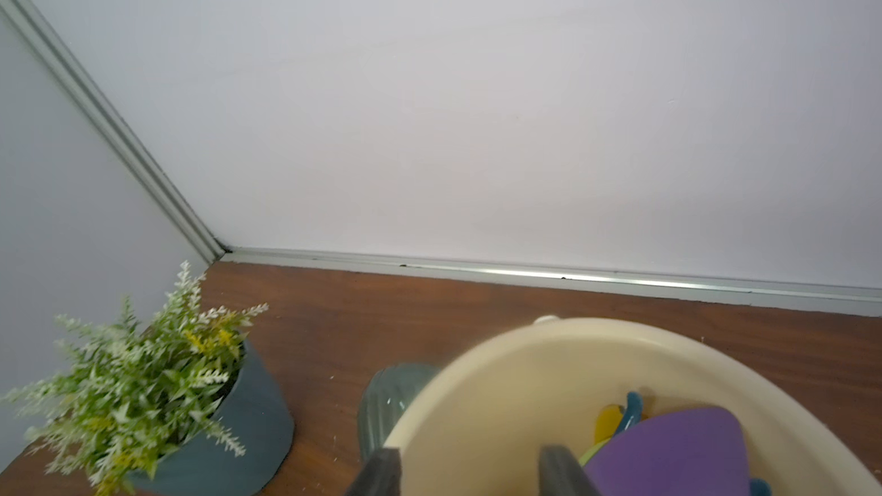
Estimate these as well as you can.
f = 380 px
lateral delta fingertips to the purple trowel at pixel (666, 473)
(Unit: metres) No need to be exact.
0.10 metres right
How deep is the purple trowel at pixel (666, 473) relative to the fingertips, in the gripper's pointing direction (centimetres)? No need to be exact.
approx. 6 centimetres
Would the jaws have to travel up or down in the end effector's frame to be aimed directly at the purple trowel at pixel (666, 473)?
down
